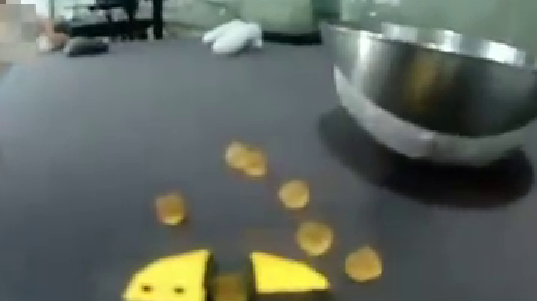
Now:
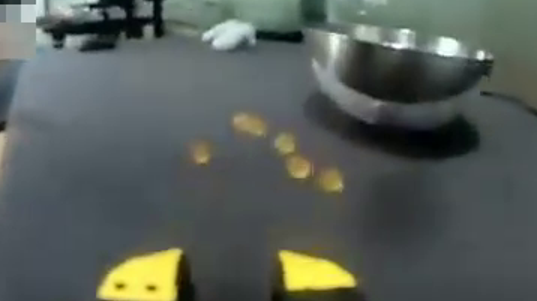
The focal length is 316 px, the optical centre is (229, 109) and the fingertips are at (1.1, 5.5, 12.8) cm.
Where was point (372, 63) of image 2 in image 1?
[411, 69]
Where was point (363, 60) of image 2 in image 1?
[400, 65]
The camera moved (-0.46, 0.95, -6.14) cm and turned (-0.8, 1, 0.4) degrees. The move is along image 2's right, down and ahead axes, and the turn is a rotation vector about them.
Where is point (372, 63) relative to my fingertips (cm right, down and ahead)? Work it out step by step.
Same point in image 1: (411, 69)
Lens distortion: too large to triangulate
Depth by eye ≈ 21.9 cm
Right of the camera ≈ 10.8 cm
Down from the camera ≈ -3.5 cm
From the fingertips = (right, down, depth) - fingertips = (10.8, -3.5, 21.9) - (1.1, 5.5, 12.8) = (9.7, -9.0, 9.1) cm
Between the fingers? no
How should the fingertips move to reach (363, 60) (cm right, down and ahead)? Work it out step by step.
Same point in image 1: (400, 65)
Lens distortion: too large to triangulate
Depth by eye ≈ 22.4 cm
Right of the camera ≈ 10.2 cm
Down from the camera ≈ -3.7 cm
From the fingertips = (right, down, depth) - fingertips = (10.2, -3.7, 22.4) - (1.1, 5.5, 12.8) = (9.1, -9.2, 9.6) cm
Between the fingers? no
